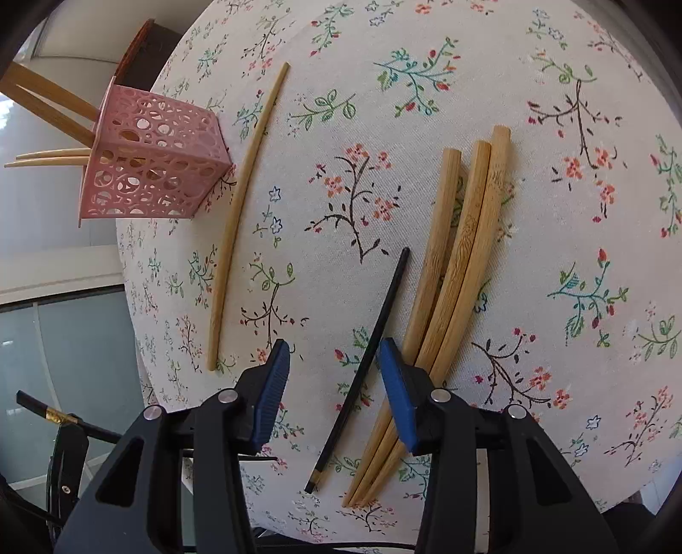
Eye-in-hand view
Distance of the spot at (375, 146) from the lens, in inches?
4.3 in
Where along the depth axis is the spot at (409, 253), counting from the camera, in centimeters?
10.9 cm
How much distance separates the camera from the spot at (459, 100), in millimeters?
86 mm
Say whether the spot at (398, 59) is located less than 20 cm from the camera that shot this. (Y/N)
Y
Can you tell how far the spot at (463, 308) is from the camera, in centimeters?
9.8 cm
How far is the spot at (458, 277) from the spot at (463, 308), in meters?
0.013 m
